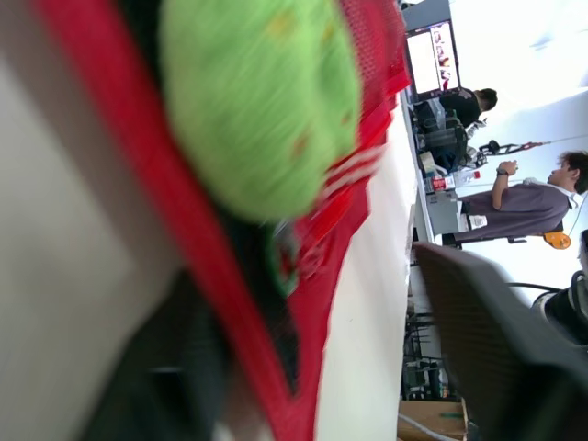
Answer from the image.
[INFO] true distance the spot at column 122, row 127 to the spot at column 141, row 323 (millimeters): 39
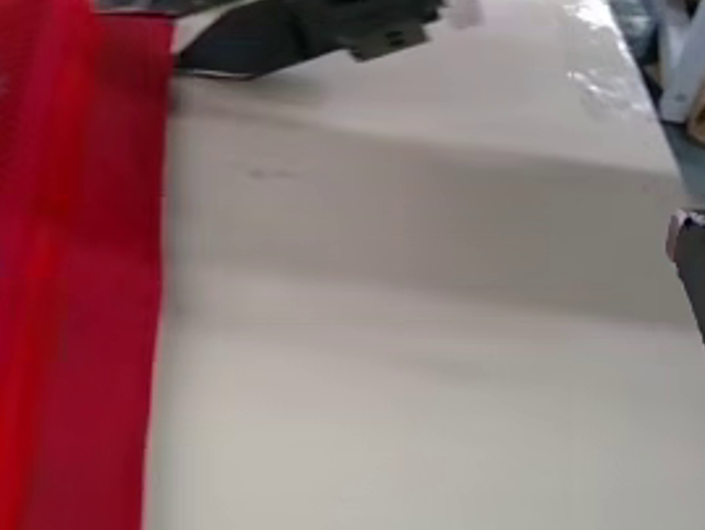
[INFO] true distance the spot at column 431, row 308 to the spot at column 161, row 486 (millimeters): 100
